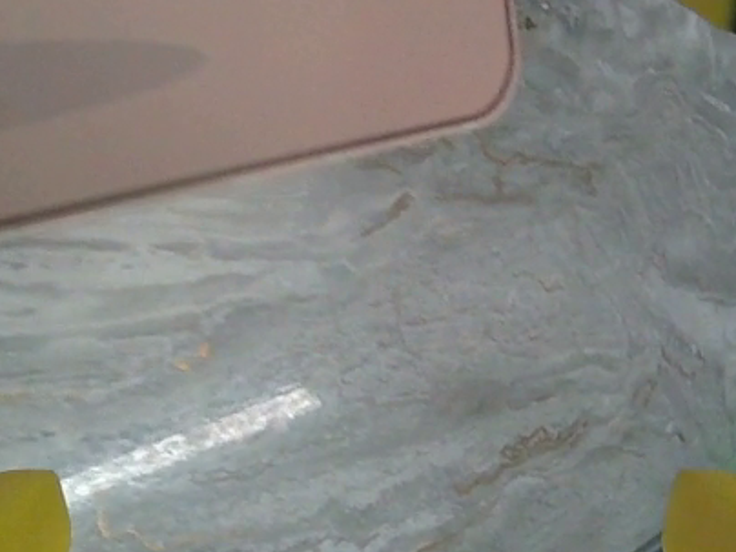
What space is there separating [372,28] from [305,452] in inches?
6.01

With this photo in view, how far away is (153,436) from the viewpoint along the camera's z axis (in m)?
0.210

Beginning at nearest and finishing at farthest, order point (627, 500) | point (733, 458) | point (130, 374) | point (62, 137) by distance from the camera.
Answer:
point (62, 137) < point (130, 374) < point (627, 500) < point (733, 458)

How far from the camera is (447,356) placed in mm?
271

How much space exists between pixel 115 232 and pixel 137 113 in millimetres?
91

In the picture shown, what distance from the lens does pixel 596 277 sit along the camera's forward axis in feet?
1.028

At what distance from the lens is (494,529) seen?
0.979 feet

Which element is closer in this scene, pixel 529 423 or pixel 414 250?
pixel 414 250

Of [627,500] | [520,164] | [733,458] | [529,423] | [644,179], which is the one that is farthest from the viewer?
[733,458]

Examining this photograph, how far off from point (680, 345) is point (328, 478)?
0.203 meters

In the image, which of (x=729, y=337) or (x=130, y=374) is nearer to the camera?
(x=130, y=374)

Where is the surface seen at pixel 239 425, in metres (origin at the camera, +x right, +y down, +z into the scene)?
(-0.040, 0.047, 0.225)

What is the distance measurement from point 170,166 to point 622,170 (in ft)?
0.809

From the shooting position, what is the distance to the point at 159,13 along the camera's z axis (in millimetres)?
111

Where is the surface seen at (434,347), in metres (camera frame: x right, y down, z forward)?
(0.024, 0.026, 0.267)

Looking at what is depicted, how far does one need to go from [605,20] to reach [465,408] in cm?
17.0

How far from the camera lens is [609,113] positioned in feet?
0.996

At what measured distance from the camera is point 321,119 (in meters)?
0.129

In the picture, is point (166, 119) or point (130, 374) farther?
point (130, 374)

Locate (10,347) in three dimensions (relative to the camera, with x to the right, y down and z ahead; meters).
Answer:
(-0.093, 0.018, 0.184)

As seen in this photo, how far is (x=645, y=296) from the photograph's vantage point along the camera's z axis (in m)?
0.335

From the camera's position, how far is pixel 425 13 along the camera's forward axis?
0.138 metres

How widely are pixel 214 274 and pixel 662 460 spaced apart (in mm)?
259
